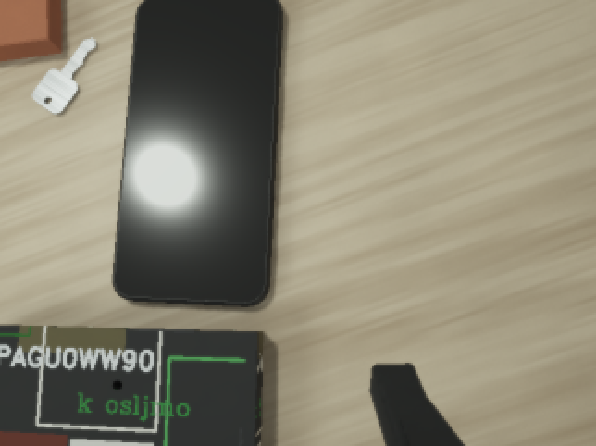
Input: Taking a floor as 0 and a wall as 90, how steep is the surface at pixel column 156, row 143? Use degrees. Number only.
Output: 0
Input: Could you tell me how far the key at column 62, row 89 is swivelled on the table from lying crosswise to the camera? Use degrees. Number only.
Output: 55
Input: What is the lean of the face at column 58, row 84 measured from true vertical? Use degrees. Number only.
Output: 89
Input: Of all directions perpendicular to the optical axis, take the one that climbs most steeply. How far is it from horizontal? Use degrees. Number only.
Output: 11
